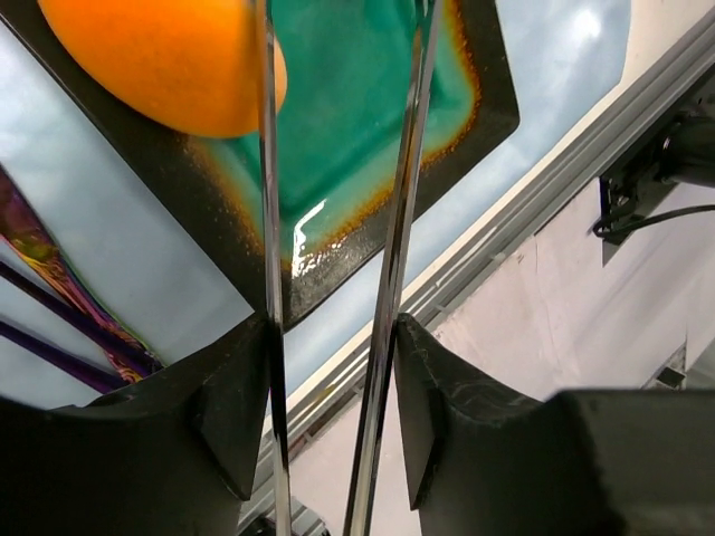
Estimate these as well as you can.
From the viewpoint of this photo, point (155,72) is 143 mm away.
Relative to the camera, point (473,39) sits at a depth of 246 mm.
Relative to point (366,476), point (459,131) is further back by 127 mm.
